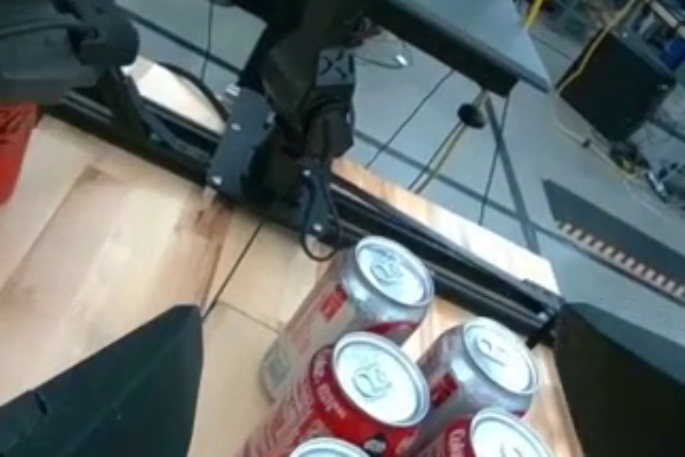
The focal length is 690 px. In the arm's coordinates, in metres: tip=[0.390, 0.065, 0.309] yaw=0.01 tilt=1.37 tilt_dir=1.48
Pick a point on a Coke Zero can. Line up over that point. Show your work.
Coke Zero can: pixel (373, 292)
Where the gripper would land: below the image
Error right in the image: about 0.097 m
Error up in the image: about 0.218 m
Image right, in the arm's axes = (cos(yaw), sin(yaw)) = (cos(0.01), sin(0.01)) = (1.000, 0.010)
Image up, in the arm's axes = (-sin(yaw), cos(yaw)) = (-0.010, 1.000)
Move = error right * image right + error up * image up = 0.097 * (1.000, 0.010) + 0.218 * (-0.010, 1.000) = (0.095, 0.219) m
Goal = tip + move = (0.390, 0.065) + (0.095, 0.219) = (0.485, 0.284) m
Length of the move = sqrt(0.095^2 + 0.219^2) = 0.239 m
Lined up before the move (within 0.02 m)? 0.239 >= 0.02, so no
